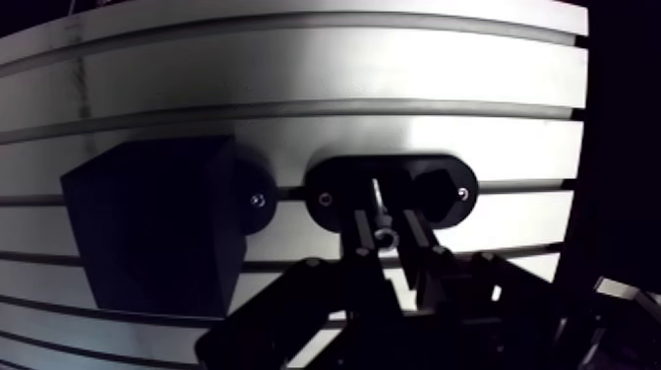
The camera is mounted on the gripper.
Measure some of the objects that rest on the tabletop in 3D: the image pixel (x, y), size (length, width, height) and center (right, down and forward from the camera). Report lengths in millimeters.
dark blue box: [155, 224]; [75, 74, 71]; [-86, 16, 187] mm

